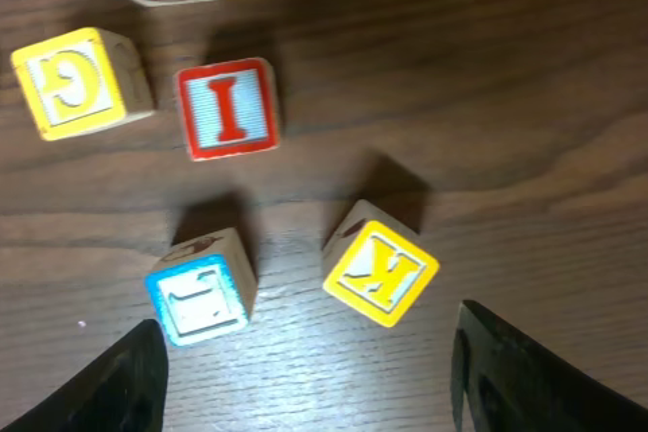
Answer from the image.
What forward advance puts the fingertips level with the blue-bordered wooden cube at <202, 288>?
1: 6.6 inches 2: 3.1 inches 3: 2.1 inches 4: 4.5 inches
3: 2.1 inches
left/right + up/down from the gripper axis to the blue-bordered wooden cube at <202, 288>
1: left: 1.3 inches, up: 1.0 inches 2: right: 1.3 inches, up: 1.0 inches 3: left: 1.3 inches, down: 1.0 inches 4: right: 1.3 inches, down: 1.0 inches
3: left: 1.3 inches, down: 1.0 inches
